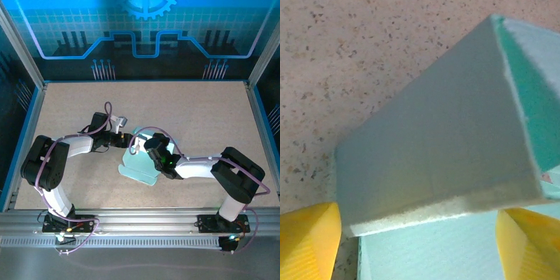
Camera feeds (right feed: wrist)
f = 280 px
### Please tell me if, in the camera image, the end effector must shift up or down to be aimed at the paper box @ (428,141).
up

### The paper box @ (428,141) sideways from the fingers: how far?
0.3 centimetres to the right

